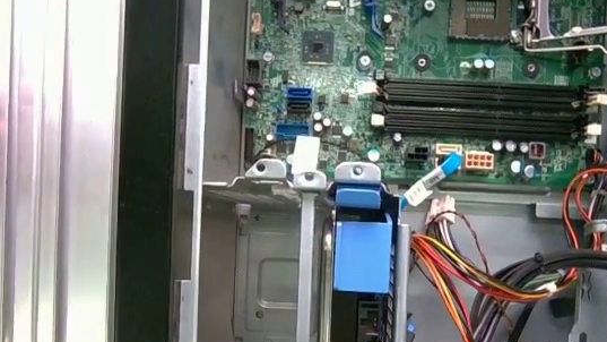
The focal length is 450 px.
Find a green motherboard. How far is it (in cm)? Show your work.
Location: (423, 27)
Opposite edges: (248, 64), (601, 76)
Size in the image = sqrt((601 - 248)^2 + (76 - 64)^2) = 353 px
Real size: about 23.9 cm
Distance from the camera = focal length * real size / size in the image = 450 * 23.9 / 353 = 30.5 cm
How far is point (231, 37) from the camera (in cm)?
27.3
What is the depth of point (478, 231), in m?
0.317
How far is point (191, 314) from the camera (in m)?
0.159
